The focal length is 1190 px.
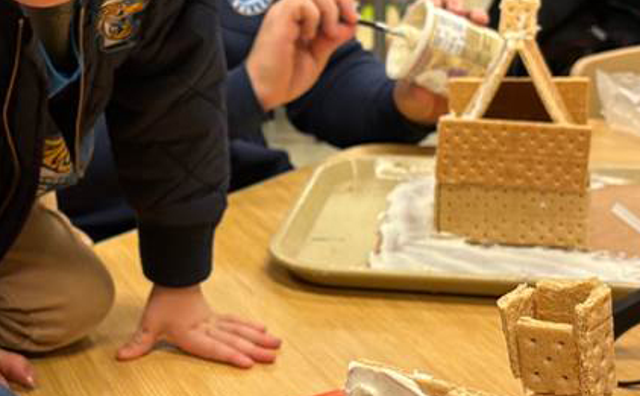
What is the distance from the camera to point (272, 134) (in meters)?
3.91

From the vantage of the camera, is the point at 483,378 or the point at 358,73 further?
the point at 358,73

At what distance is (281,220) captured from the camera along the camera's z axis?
3.86 feet

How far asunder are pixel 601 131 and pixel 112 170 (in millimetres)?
600

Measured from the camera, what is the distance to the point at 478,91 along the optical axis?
1.07 metres

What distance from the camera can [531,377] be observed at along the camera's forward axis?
1.90ft

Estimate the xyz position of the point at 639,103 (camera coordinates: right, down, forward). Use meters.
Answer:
(0.40, -0.12, 1.52)

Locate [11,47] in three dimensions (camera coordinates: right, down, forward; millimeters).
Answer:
(-232, -113, 873)

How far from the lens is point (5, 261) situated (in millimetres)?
998

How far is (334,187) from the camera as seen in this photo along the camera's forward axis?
1286 mm

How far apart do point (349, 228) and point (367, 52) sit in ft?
2.29

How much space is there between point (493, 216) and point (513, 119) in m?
0.14

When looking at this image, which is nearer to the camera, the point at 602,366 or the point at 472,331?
the point at 602,366

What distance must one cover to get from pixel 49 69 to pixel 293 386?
316 mm

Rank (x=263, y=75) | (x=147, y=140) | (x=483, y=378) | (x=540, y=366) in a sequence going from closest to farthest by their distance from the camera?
1. (x=540, y=366)
2. (x=483, y=378)
3. (x=147, y=140)
4. (x=263, y=75)

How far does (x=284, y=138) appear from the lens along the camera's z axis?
3854 millimetres

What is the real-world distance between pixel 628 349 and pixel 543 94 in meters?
0.25

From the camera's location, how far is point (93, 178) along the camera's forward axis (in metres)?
1.42

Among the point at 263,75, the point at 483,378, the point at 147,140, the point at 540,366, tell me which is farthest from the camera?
the point at 263,75

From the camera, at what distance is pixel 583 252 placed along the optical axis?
106cm

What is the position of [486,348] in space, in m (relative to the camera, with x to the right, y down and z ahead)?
(0.12, 0.11, 0.92)

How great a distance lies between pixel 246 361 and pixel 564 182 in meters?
0.33

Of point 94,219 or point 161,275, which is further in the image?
point 94,219
